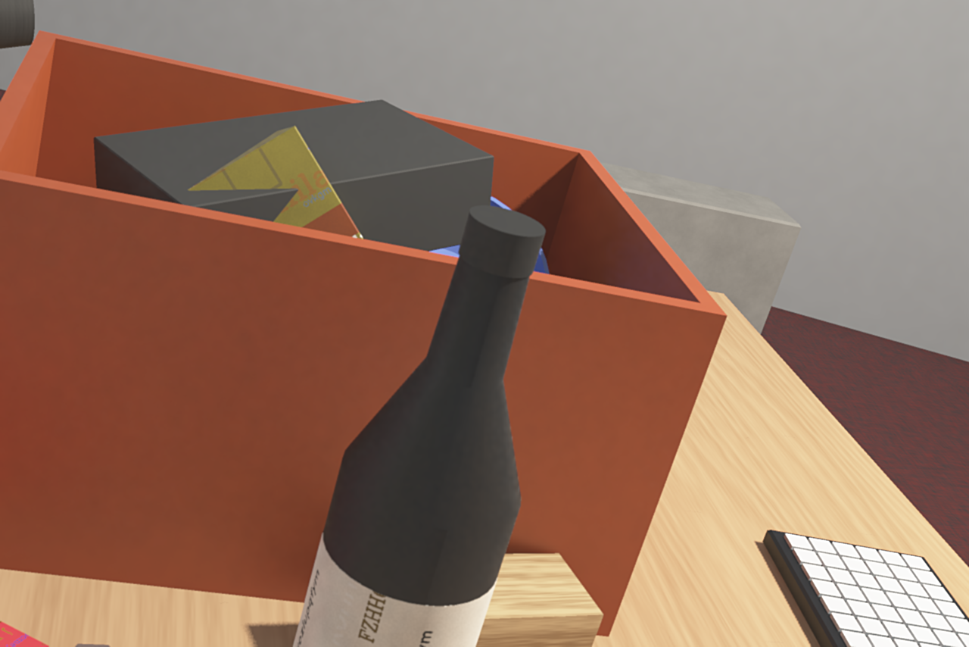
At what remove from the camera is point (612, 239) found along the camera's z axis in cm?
88.2

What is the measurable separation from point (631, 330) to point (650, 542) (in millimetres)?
260

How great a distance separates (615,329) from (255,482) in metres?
0.213

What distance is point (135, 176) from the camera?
2.435ft

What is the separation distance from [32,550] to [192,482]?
0.093 m

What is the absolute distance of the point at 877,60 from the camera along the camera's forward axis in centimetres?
382.9

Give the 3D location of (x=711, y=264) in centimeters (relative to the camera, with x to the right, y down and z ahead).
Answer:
(36.4, -9.4, 210.1)

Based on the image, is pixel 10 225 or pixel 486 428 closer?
pixel 486 428

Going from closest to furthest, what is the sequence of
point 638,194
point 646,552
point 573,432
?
point 573,432
point 646,552
point 638,194

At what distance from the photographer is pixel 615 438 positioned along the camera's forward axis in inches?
29.34

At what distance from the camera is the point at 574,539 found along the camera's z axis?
0.770 meters

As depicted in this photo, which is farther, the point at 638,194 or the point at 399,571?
the point at 638,194

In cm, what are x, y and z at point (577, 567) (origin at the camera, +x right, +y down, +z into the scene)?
(5.5, 14.4, 77.9)

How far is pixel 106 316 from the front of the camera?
2.163ft

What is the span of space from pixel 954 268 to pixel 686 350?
3.574m

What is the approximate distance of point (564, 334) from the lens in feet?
2.333

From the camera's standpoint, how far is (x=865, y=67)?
3.837 meters
